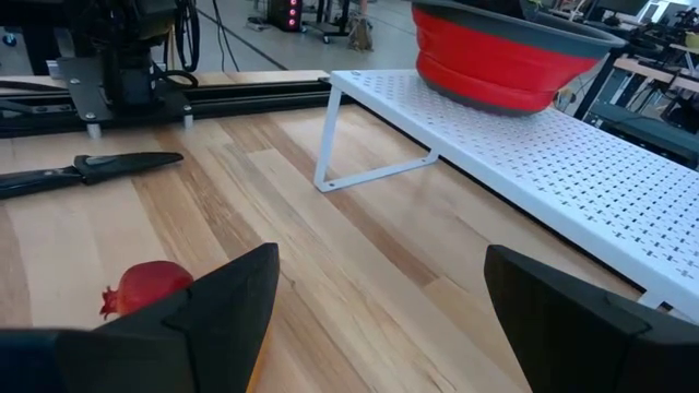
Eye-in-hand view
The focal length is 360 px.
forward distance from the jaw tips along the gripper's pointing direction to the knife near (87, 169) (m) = 0.232
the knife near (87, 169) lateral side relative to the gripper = left
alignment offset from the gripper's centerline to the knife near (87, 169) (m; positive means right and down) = (-0.264, 0.037)
